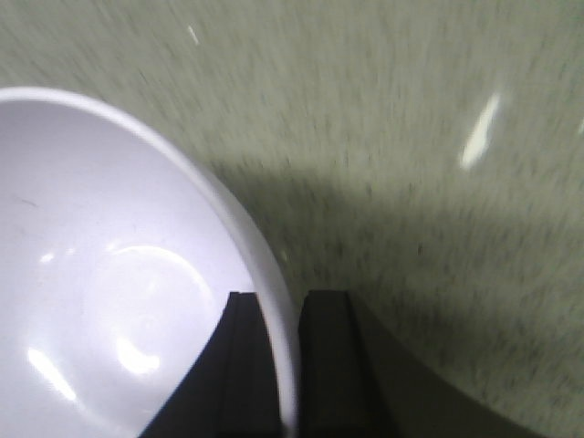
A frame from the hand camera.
What distance separates the spot at pixel [543, 398] from the camera? In cm, please. Tell me briefly.
Answer: Maybe 22.3 centimetres.
Quick check: how far is the spot at pixel [328, 92] from the spot at pixel [543, 398]? In cm, please. Tell me briefly.
Answer: I get 19.7 centimetres.
Is the camera closer to the spot at pixel [254, 216] than to the spot at pixel [71, 254]? Answer yes or no.
Answer: No
Depth of the spot at pixel [549, 192] from the viewer? In cm, please. Tell me briefly.
Answer: The depth is 25.1 centimetres.
Is the spot at pixel [328, 92] in excess of 20 centimetres from the lens? Answer yes or no.
Answer: Yes
Please compute the straight-line distance between the spot at pixel [254, 216] and the spot at pixel [71, 254]. In cm, please. Tell me briefly.
Answer: Estimated: 11.3 centimetres.
